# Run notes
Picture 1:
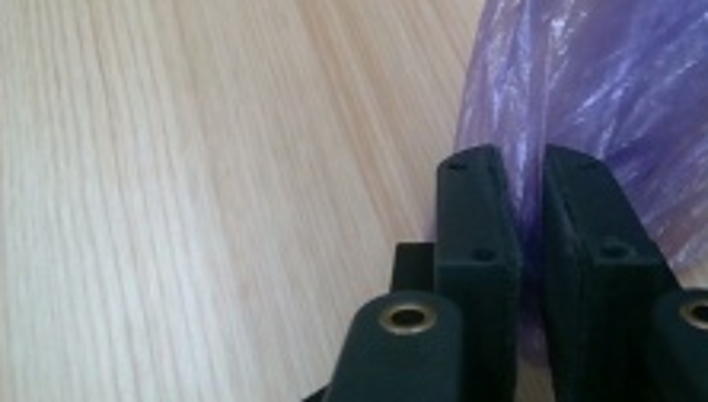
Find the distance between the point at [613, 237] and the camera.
Around 2.9 inches.
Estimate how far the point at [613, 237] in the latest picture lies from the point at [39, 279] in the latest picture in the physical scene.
I'd say 3.8 inches.
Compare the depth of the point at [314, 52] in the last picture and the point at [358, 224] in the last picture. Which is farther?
I'd go with the point at [314, 52] in the last picture.
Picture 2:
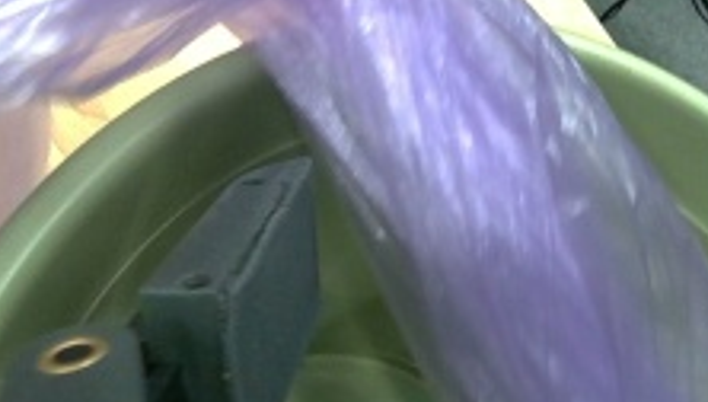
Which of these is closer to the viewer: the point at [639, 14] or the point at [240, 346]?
It's the point at [240, 346].
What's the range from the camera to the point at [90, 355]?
It's 2.7 inches away.
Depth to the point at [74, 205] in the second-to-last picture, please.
Roughly 5.2 inches.
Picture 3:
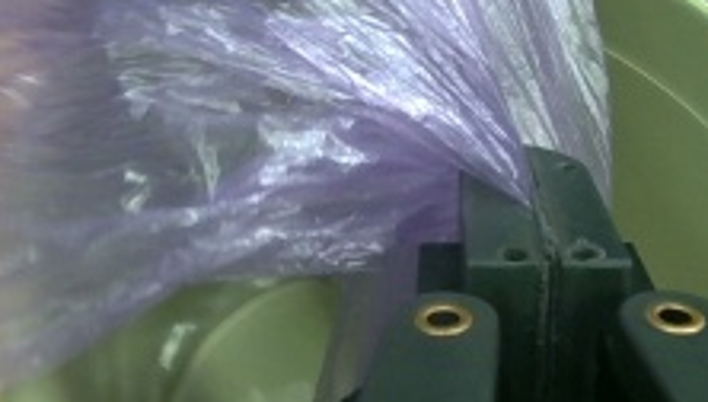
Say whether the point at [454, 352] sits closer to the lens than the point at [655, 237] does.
Yes.
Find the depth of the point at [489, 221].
The camera is 3.4 inches from the point at [489, 221].
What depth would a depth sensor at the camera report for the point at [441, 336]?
That's 2.6 inches.
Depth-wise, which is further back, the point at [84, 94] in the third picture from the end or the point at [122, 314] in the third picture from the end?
The point at [84, 94] in the third picture from the end.
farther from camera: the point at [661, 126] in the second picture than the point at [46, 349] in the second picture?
Yes.
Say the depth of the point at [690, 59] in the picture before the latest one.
The depth is 60.4 inches.
